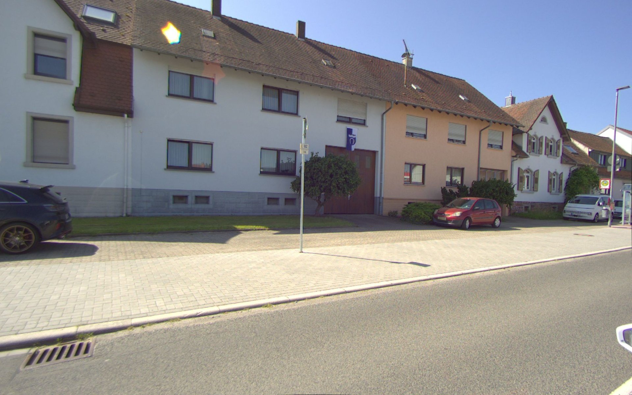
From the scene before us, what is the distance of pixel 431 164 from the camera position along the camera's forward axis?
837 inches

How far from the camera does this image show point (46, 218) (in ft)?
22.4

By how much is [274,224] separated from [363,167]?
866 cm

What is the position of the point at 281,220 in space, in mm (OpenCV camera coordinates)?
(-1557, 817, 13542)

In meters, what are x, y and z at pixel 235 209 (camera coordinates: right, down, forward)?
(-3.98, 0.44, 15.52)

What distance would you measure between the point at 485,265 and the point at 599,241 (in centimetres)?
834

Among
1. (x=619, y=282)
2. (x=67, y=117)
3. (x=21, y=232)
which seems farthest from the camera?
(x=67, y=117)

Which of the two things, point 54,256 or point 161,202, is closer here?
point 54,256

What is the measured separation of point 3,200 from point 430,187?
2022cm

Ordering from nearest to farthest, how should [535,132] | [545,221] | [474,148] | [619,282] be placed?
1. [619,282]
2. [545,221]
3. [474,148]
4. [535,132]

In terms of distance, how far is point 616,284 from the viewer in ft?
19.4

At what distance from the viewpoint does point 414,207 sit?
1671cm

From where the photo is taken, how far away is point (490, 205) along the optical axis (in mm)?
16229

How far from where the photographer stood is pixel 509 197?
20.8 metres

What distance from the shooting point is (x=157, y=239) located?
871 centimetres

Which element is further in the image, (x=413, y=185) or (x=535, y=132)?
(x=535, y=132)

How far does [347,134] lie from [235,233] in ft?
33.1

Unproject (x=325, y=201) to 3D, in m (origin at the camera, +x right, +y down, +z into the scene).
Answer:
(0.37, 0.07, 18.14)

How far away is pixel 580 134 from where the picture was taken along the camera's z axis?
117ft

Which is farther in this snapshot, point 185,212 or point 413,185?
point 413,185

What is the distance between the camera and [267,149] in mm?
16682

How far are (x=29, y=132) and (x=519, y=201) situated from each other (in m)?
30.1

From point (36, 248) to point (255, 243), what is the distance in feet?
15.6
